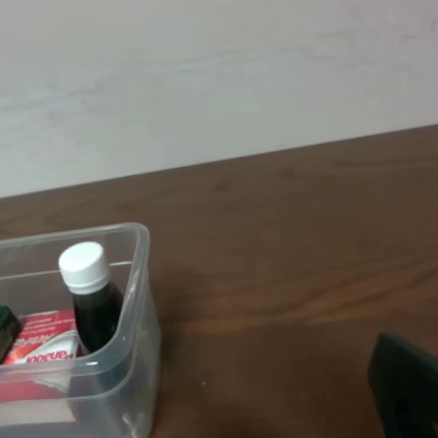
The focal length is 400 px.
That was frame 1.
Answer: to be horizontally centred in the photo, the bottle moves right.
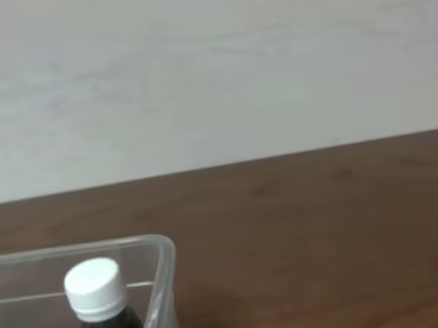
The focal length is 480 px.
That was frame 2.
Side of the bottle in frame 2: left.
